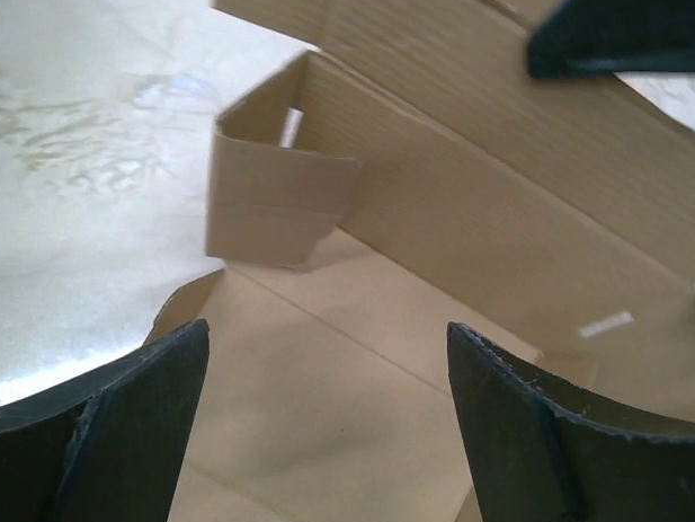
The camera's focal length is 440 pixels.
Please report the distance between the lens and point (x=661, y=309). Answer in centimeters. 18.5 cm
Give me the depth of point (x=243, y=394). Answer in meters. 0.225 m
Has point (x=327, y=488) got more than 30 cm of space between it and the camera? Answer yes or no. no
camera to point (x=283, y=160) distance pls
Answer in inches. 6.1 in
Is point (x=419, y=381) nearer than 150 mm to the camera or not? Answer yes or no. no
